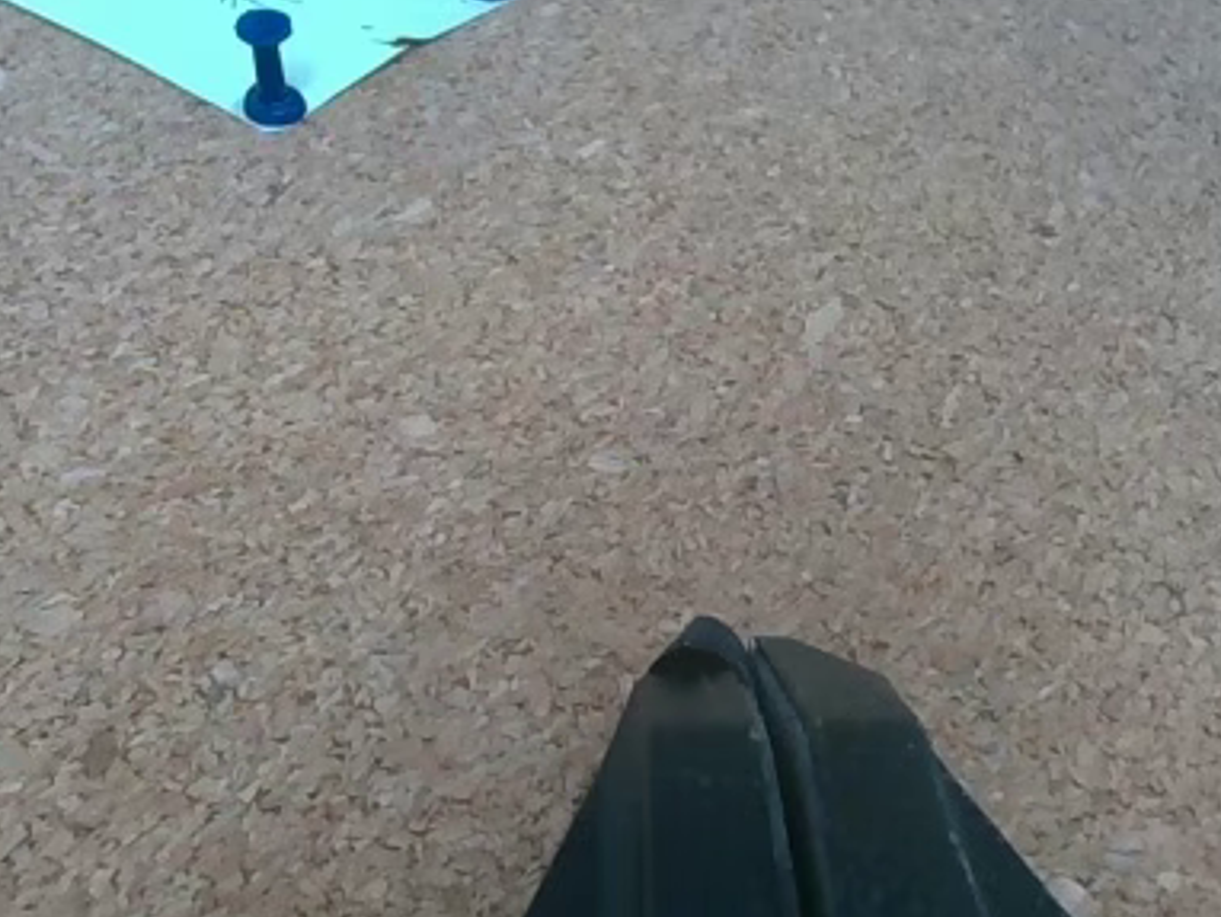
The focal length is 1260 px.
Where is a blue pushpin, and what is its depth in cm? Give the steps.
Location: (276, 100)
Endpoints: (266, 12), (276, 127)
Size in pixels = sqrt((276 - 266)^2 + (127 - 12)^2) = 115 px
Actual size: about 1.4 cm
Distance from the camera = focal length * actual size / size in pixels = 1260 * 1.4 / 115 = 15.3 cm
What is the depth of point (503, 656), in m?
0.109
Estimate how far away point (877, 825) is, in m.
0.073
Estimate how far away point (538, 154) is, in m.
0.157
